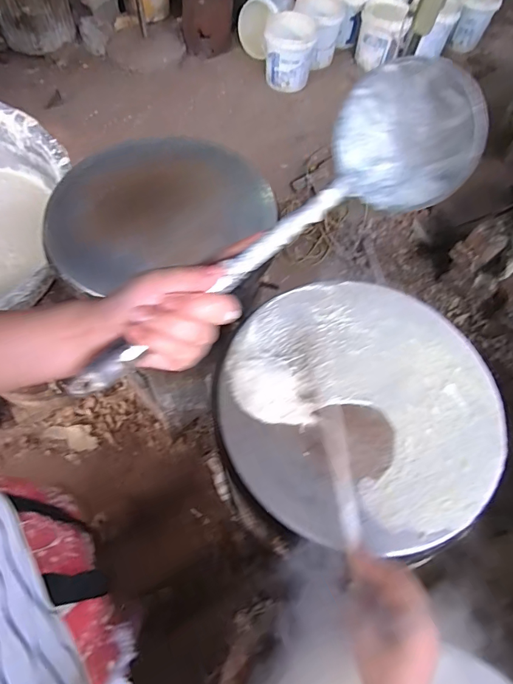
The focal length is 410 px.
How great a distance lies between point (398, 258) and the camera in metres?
1.681

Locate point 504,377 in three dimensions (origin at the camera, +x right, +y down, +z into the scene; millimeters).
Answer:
(885, 127, 1456)

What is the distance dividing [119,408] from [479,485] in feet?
3.623

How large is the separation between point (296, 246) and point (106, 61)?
1644 mm

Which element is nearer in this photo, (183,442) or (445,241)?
(183,442)

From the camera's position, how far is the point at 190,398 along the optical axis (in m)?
0.967

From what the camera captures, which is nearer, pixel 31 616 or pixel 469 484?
pixel 31 616

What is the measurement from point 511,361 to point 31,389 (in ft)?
5.033

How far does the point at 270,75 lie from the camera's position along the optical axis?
2.141m

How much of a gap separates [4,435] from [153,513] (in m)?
0.537

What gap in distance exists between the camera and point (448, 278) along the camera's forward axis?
1.517 metres

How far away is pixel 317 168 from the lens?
1.861 m

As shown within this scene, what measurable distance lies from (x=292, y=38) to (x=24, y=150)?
1.755m

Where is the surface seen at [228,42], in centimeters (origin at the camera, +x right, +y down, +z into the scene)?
(-15.5, -167.9, 229.1)

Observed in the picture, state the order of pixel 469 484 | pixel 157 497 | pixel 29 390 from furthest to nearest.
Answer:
pixel 157 497, pixel 29 390, pixel 469 484

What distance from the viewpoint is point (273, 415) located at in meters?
0.509

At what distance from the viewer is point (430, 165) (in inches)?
11.20

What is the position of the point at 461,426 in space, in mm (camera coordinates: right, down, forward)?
(263, 108, 526)

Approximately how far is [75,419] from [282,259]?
98.6cm

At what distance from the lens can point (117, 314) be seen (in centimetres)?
29.9

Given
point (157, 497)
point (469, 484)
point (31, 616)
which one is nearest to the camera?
point (31, 616)

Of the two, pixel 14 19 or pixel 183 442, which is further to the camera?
pixel 14 19

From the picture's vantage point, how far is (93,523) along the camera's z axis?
3.773ft
